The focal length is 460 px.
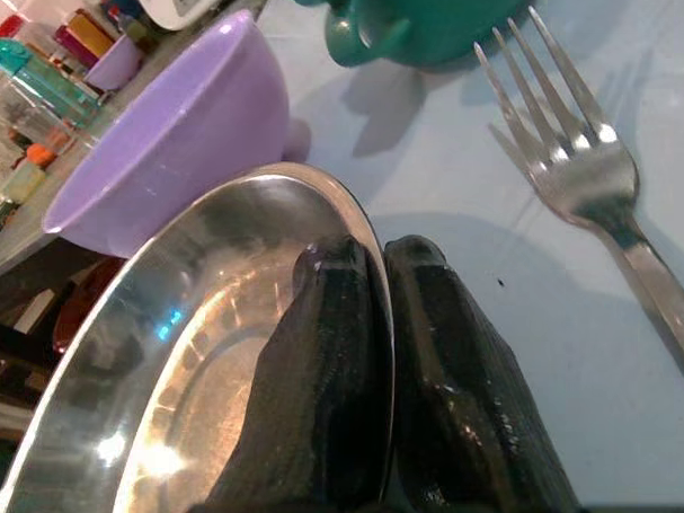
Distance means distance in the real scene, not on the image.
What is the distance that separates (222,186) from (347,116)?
0.07m

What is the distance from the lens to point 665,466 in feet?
0.24

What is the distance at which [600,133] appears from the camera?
111 mm

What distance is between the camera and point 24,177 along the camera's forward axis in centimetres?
93.8

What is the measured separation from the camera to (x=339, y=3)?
0.14m

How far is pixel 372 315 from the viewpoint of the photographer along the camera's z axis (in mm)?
76

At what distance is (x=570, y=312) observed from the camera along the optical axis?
0.09 meters

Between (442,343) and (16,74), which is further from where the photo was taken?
(16,74)

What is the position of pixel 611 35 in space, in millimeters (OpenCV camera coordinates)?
(79, -64, 131)

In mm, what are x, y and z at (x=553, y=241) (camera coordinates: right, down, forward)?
(50, -3, 107)

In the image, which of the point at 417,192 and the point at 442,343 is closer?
the point at 442,343

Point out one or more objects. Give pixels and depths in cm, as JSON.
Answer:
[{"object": "metal fork", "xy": [586, 167], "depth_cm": 11.0}]

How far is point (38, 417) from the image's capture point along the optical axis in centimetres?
17.4

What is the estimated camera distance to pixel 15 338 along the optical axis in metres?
1.16

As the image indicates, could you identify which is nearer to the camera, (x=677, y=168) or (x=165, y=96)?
(x=677, y=168)

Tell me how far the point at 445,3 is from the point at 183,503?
186mm

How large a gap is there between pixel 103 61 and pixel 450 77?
101.8cm

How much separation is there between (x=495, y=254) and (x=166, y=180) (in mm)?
115
